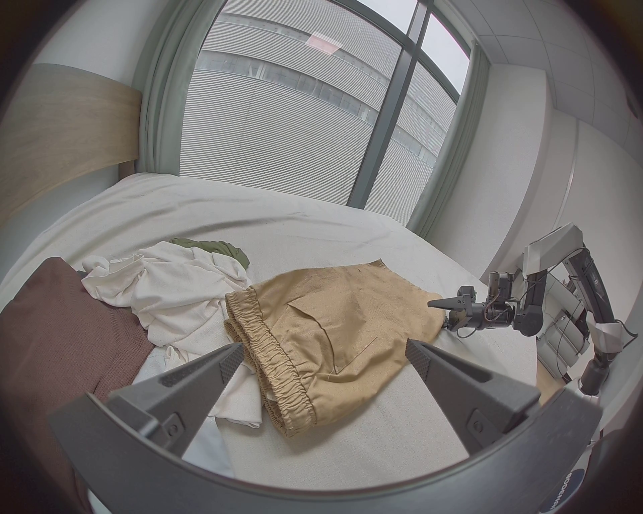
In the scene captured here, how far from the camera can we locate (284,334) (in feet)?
0.570

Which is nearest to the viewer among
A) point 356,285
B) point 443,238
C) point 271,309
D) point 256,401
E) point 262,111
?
point 256,401

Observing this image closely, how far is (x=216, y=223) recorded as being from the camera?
0.410 metres

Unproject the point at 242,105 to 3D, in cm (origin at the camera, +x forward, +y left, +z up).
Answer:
(77.8, 47.6, 92.5)

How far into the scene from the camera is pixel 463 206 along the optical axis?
1.495m

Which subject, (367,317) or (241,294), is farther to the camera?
(367,317)

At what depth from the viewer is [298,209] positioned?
30.81 inches

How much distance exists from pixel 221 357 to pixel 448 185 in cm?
216.2

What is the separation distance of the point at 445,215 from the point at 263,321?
7.126 ft

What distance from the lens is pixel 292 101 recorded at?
2.878 ft

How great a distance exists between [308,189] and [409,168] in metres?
0.985

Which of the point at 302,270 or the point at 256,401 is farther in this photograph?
the point at 302,270

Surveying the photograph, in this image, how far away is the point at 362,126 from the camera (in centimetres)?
115.2

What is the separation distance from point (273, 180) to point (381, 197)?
94.9 cm

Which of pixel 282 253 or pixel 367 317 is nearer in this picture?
pixel 367 317

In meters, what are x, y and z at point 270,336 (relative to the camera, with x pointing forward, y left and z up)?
(0.165, 0.052, -0.082)

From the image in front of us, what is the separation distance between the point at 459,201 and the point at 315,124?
5.467 ft

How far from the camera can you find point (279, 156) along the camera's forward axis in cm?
104.3

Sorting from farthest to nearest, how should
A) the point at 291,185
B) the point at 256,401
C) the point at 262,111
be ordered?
the point at 291,185 → the point at 262,111 → the point at 256,401

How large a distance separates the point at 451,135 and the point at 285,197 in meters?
1.757

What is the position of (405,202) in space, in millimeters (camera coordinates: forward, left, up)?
(1600, -851, 559)

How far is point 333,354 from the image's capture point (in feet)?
0.588

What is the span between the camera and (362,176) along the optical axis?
1.338 meters
